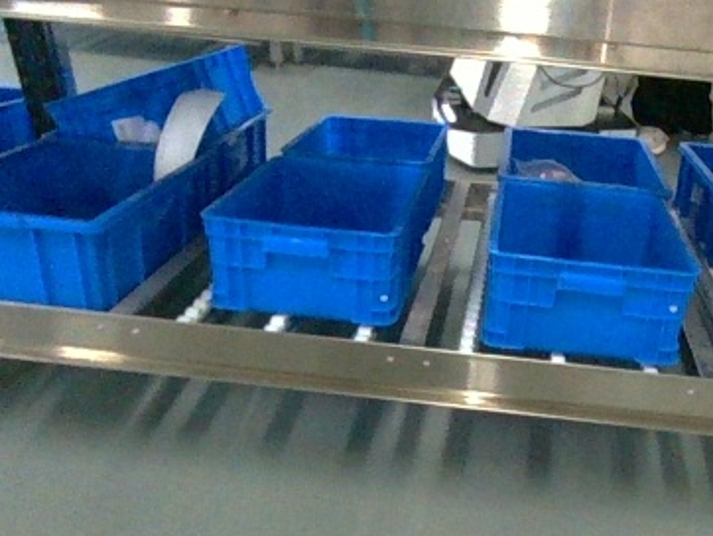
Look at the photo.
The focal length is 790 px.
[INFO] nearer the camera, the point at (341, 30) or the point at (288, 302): the point at (341, 30)
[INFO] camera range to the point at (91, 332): 1.34 meters
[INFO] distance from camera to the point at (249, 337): 1.28 meters
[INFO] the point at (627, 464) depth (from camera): 1.52 meters
